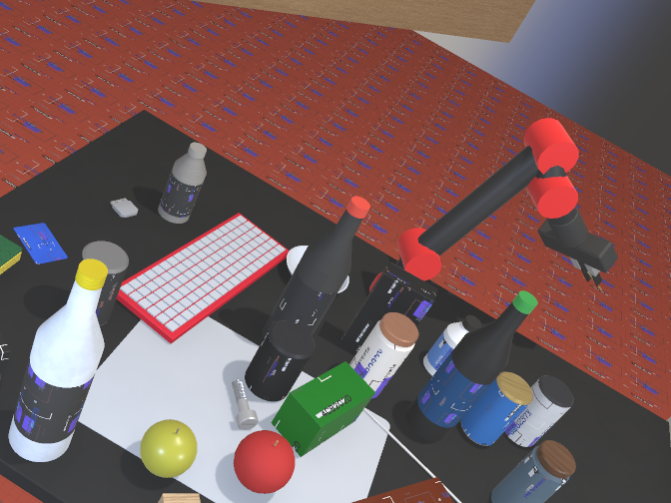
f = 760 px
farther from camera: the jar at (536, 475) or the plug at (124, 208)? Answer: the plug
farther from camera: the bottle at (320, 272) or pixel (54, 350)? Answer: the bottle at (320, 272)
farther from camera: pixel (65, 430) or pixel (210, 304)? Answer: pixel (210, 304)
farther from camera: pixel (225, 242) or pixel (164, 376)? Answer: pixel (225, 242)
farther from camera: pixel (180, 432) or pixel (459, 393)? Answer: pixel (459, 393)
